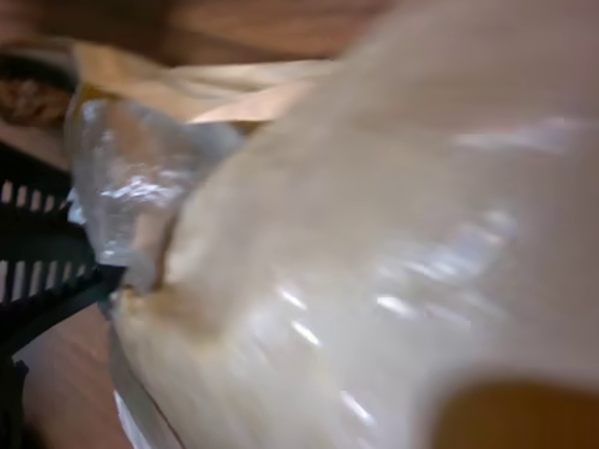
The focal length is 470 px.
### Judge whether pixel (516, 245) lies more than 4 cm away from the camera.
yes

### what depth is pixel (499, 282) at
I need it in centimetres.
8.1 cm

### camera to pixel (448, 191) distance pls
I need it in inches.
3.2 in

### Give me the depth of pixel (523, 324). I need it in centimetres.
8.1 cm

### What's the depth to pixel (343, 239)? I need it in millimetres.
93 mm

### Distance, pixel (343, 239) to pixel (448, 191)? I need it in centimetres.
2.1 cm

